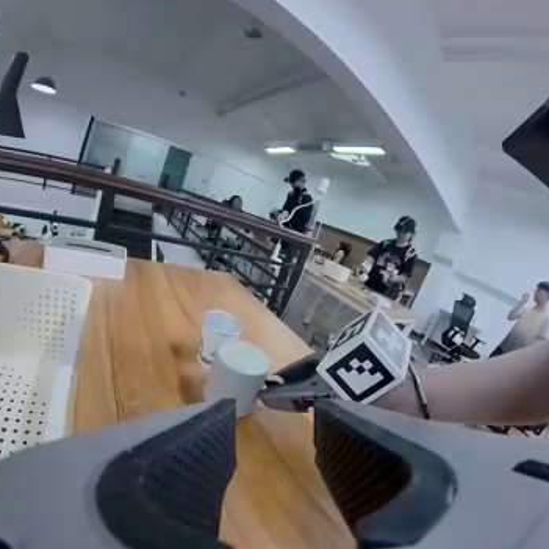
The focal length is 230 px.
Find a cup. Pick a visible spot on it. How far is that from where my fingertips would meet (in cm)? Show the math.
Where the fingertips would meet: at (292, 393), depth ≈ 11.0 cm
Cup: at (240, 366), depth ≈ 30.3 cm
Forward = object depth - fingertip depth = 30.3 - 11.0 = 19.3 cm
Right of the fingertips ≈ -5.6 cm
Down from the fingertips ≈ 5.5 cm
Distance = √(forward² + right² + down²) = √(19.3² + (-5.6)² + 5.5²) = 20.8 cm
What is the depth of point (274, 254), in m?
1.60
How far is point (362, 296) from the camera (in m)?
1.68
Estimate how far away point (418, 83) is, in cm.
156.3
